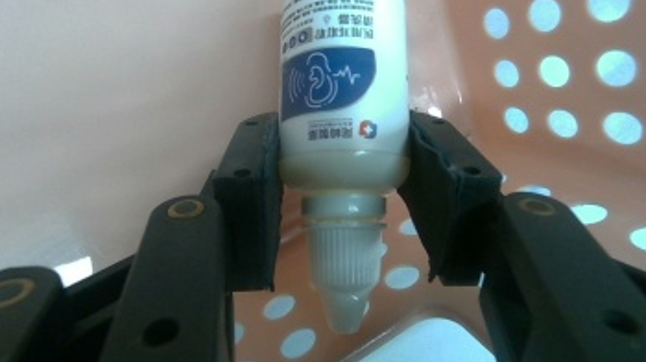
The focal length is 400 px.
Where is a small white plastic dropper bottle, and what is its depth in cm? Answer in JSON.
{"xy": [344, 60], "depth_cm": 8.7}
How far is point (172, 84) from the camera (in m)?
0.108
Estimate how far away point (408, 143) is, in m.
0.095
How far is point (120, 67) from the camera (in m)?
0.102
